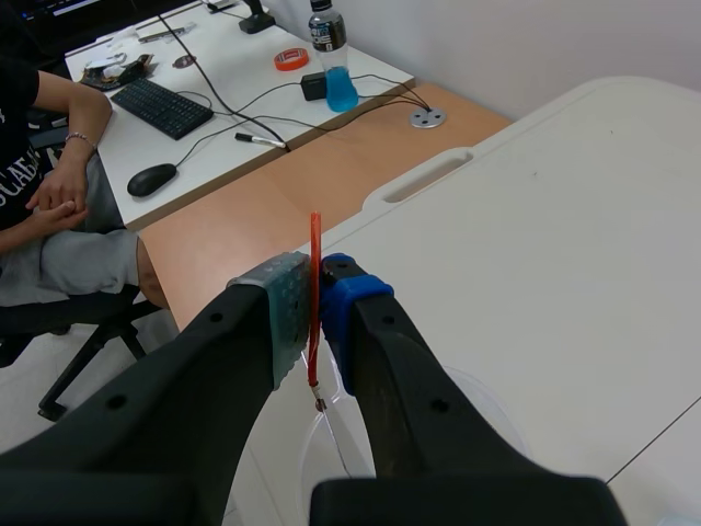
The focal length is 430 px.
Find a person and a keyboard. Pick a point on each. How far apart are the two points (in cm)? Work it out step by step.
Person: at (55, 209), depth ≈ 93.8 cm
Keyboard: at (165, 106), depth ≈ 106.5 cm
Difference across the image ≈ 33.3 cm
Depth difference = 106.5 - 93.8 = 12.7 cm
Straight-line distance = √(difference across the image² + depth difference²) = √(33.3² + 12.7²) = 35.6 cm
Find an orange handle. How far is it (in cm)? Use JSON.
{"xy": [314, 287], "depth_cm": 12.6}
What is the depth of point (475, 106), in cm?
86.9
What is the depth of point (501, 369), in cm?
28.2
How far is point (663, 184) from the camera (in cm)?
36.0
